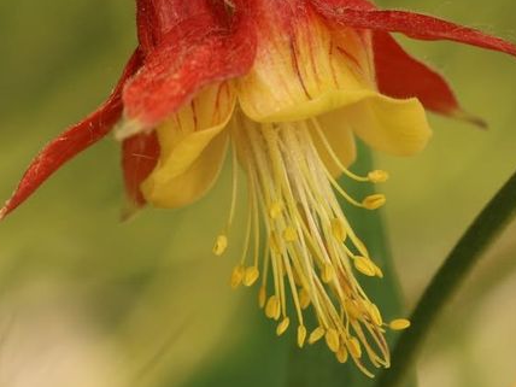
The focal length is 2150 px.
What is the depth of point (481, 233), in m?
0.12
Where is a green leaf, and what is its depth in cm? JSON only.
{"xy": [339, 382], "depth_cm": 14.6}
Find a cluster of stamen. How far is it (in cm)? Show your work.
Position in the image: (305, 240)
Endpoints: (262, 124), (365, 373)
Span in pixels = sqrt((365 - 262)**2 + (373 - 124)**2) = 269 px
Real span ~ 1.7 cm
Distance from the camera = focal length * real span / span in pixels = 2150 * 1.7 / 269 = 13.6 cm
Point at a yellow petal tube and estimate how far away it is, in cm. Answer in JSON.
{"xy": [306, 72], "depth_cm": 12.6}
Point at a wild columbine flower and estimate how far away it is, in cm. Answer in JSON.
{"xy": [261, 74], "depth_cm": 12.6}
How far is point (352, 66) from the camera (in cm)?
12.9
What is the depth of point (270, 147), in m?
0.13
